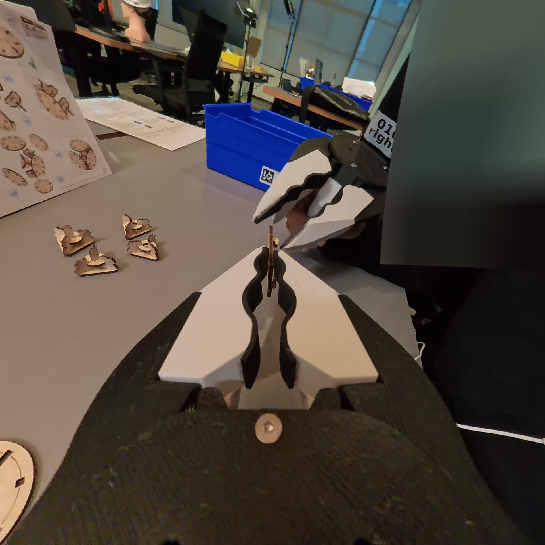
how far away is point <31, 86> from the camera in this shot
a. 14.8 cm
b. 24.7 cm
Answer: b
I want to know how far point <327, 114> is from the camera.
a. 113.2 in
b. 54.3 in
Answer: b
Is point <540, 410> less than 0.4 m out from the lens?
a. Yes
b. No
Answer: a
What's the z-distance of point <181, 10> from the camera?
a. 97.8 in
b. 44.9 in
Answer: a
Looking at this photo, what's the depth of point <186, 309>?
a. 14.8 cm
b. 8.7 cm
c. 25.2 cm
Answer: b
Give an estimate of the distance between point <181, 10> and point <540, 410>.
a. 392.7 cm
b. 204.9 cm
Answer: a
